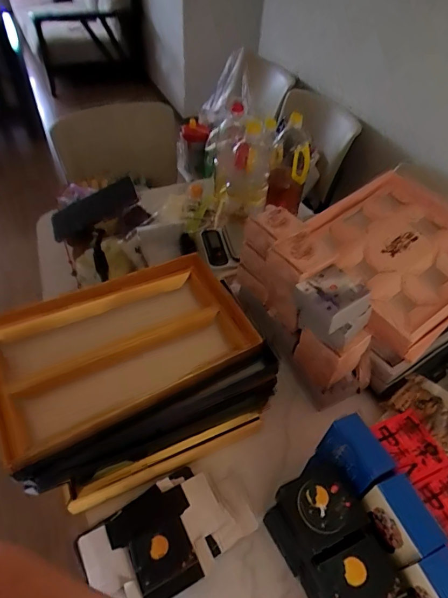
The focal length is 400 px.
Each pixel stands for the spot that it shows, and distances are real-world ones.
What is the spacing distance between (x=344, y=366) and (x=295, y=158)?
0.518 meters

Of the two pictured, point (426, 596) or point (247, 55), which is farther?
point (247, 55)

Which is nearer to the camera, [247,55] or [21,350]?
[21,350]

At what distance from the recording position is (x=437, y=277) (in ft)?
2.545

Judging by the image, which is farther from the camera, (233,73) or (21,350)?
(233,73)

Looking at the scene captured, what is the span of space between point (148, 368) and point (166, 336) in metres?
0.059

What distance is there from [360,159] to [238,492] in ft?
3.804

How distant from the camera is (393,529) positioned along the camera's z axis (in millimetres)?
489

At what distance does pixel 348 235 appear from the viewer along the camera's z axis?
2.791 ft

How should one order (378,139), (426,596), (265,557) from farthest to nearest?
(378,139) → (265,557) → (426,596)

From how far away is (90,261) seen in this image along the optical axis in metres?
1.000

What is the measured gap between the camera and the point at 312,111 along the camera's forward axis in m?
1.431

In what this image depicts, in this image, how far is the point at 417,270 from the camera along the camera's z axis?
781 mm

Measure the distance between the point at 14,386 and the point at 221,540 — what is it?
0.377 meters

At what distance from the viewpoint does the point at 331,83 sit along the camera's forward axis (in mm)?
1359

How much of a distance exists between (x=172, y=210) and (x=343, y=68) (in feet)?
2.667

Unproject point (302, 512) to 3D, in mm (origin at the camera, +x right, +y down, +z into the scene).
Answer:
(101, 274, 513)

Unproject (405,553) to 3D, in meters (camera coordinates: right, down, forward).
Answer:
(0.217, 0.304, 0.478)

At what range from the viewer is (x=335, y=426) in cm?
56.6

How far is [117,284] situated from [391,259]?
0.527 metres

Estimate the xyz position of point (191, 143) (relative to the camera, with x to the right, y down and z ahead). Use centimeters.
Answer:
(-13.3, -64.4, 165.3)

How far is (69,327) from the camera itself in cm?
66.0

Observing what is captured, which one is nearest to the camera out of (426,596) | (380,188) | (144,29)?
(426,596)
